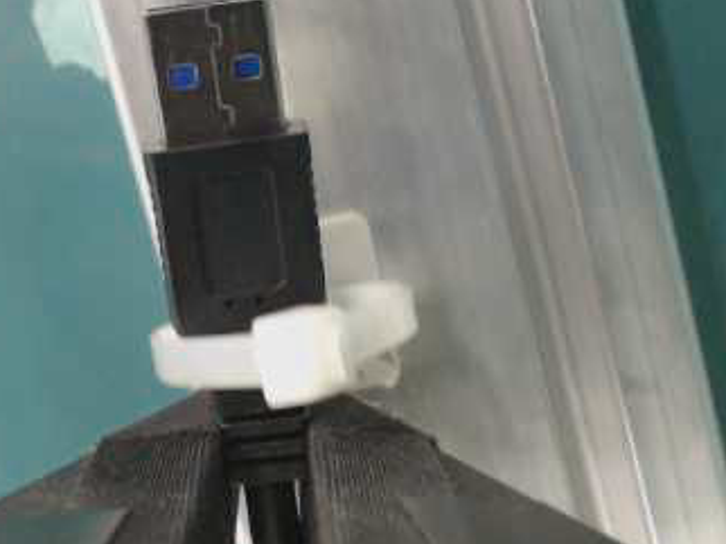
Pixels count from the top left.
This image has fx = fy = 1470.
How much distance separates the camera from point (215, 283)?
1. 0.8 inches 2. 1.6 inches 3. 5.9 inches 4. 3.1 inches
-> 3. 5.9 inches
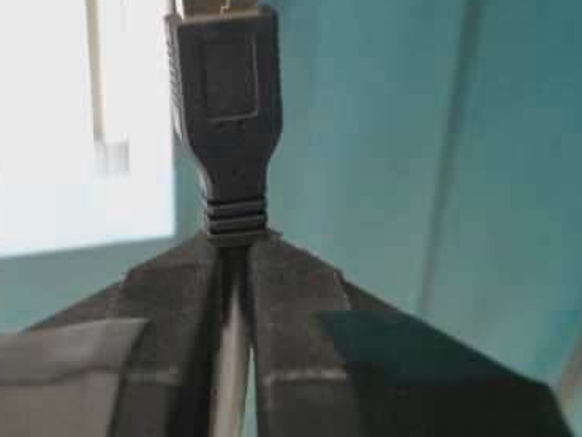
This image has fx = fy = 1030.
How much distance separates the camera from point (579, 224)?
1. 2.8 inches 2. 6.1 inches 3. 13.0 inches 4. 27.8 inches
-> 3. 13.0 inches
